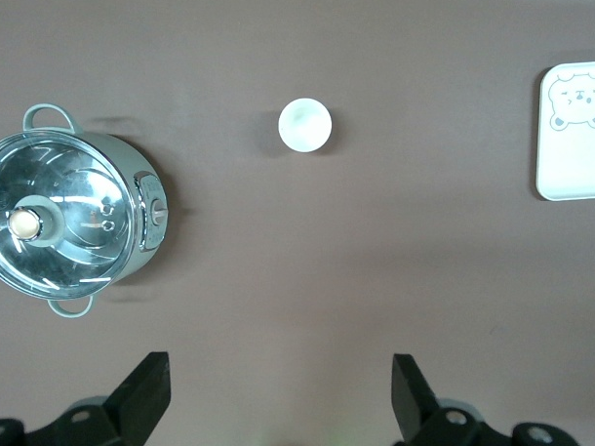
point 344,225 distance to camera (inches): 26.0
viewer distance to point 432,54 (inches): 24.2
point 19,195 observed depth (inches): 22.0
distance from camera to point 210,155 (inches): 25.5
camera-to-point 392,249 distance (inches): 26.2
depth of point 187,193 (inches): 25.9
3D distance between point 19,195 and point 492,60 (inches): 30.0
